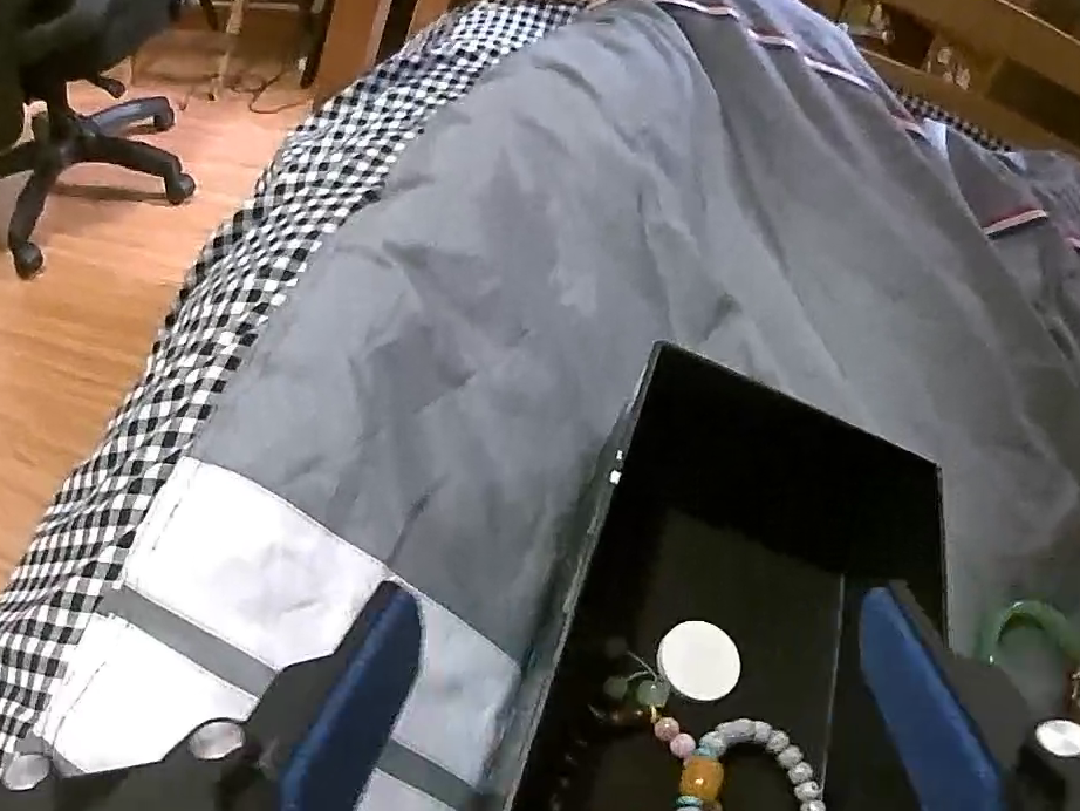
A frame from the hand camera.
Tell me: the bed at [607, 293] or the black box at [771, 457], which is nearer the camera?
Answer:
black box
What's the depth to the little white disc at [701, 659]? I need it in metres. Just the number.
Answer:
0.246
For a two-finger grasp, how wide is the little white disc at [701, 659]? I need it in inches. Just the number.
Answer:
1.2
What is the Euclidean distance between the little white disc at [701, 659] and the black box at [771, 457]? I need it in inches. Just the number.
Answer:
3.1
